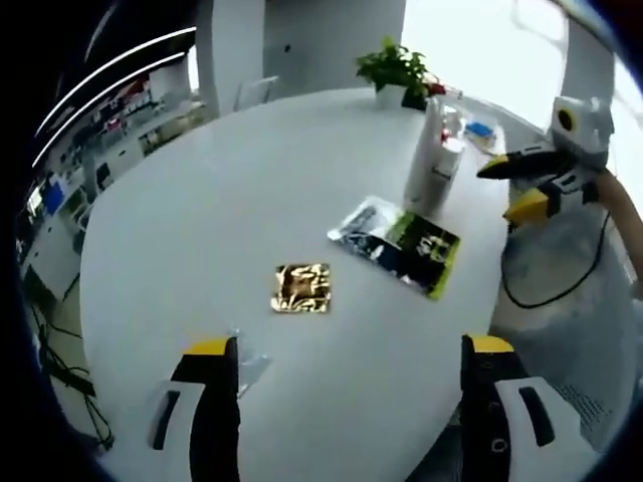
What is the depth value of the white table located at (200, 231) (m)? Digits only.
0.281
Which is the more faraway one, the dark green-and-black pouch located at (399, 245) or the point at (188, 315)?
dark green-and-black pouch located at (399, 245)
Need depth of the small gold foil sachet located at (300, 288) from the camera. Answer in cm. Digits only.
23.0
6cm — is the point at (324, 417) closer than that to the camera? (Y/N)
N
